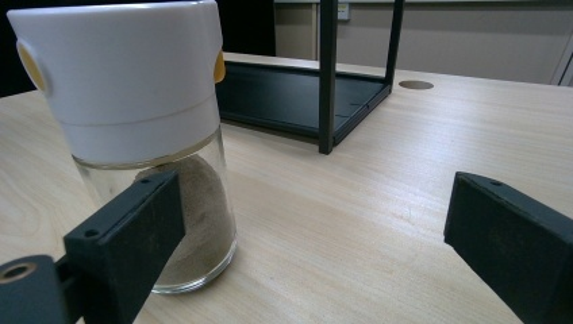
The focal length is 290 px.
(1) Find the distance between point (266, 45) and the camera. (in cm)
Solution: around 176.4 cm
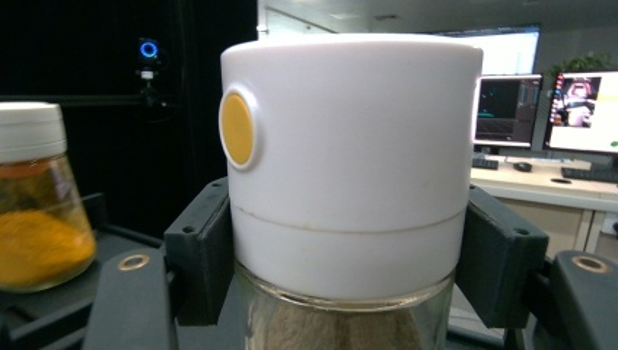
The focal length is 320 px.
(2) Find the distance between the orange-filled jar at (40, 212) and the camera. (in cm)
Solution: around 19.9 cm
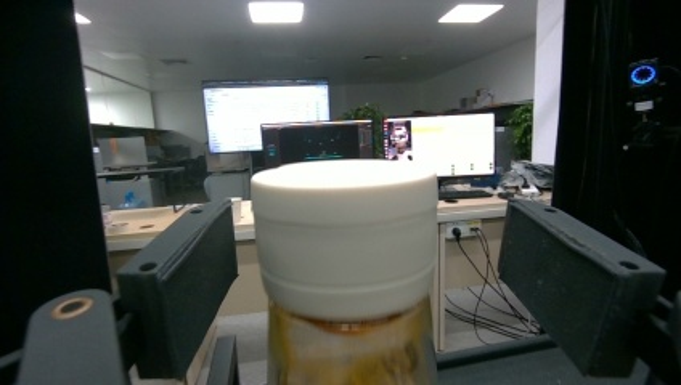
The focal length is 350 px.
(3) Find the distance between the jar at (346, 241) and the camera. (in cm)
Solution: around 8.0 cm
